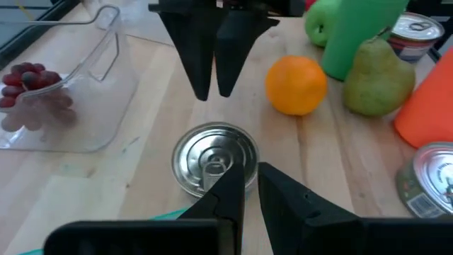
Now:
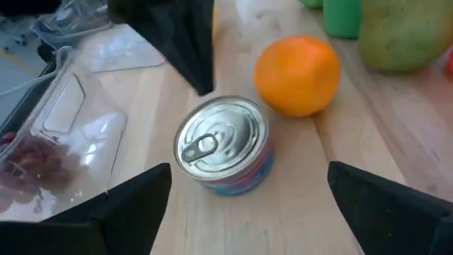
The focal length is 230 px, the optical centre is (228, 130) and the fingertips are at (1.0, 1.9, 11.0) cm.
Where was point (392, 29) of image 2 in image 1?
[368, 84]
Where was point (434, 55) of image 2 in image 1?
[387, 111]
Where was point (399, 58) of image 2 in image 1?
[365, 105]
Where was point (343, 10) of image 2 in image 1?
[340, 57]
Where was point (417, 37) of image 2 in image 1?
[381, 96]
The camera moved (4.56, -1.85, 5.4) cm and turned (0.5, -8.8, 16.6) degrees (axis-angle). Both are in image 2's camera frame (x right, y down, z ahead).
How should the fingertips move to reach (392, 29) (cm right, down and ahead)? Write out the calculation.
Match in image 1: (368, 84)
Lens distortion: small
Corrected for the turn = (368, 84) rotated by (-0.5, 8.8, -16.6) degrees = (399, 34)
Shift in x = 399 - 392 = 7 px, too small to triangulate
Depth ~ 19.0 cm
Right of the camera ~ 13.8 cm
Down from the camera ~ -8.4 cm
Offset = (right, down, depth) - fingertips = (13.8, -8.4, 19.0) - (1.0, 1.9, 11.0) = (12.8, -10.3, 8.0) cm
Between the fingers? no
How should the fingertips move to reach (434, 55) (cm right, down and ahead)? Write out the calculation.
Match in image 1: (387, 111)
Lens distortion: small
Corrected for the turn = (387, 111) rotated by (-0.5, 8.8, -16.6) degrees = (431, 55)
Shift in x = 431 - 434 = -3 px, too small to triangulate
Depth ~ 18.7 cm
Right of the camera ~ 17.0 cm
Down from the camera ~ -6.1 cm
Offset = (right, down, depth) - fingertips = (17.0, -6.1, 18.7) - (1.0, 1.9, 11.0) = (16.0, -8.0, 7.7) cm
Between the fingers? no
